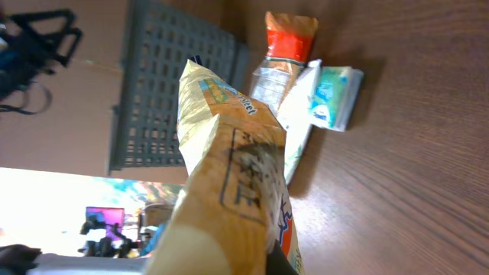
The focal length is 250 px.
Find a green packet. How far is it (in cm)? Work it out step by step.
Position in the image: (340, 79)
Endpoints: (324, 127), (344, 66)
Apparent size = √((344 − 324)² + (127 − 66)²) = 64 px
Actual size ≈ 7.3 cm
Depth = focal length × actual size ÷ apparent size = 250 × 7.3 ÷ 64 = 28.5 cm
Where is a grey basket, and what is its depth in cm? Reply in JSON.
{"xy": [169, 37], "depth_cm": 52.6}
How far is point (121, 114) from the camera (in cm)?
52.7
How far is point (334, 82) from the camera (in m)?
0.284
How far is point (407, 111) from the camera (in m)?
0.235
